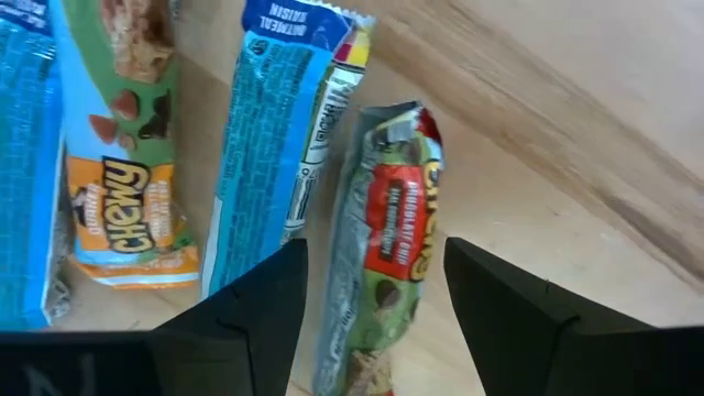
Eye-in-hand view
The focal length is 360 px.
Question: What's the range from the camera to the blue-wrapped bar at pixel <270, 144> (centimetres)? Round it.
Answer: 9 centimetres, roughly.

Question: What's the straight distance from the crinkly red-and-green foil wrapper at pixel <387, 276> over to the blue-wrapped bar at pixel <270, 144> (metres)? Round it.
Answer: Roughly 0.05 metres in a straight line.

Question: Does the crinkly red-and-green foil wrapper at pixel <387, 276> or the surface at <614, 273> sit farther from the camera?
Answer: That's the surface at <614, 273>.

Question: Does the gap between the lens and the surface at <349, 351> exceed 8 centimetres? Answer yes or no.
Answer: yes

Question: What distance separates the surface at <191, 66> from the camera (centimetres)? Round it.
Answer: Looks like 11 centimetres.

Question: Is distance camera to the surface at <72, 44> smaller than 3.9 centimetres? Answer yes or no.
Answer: no

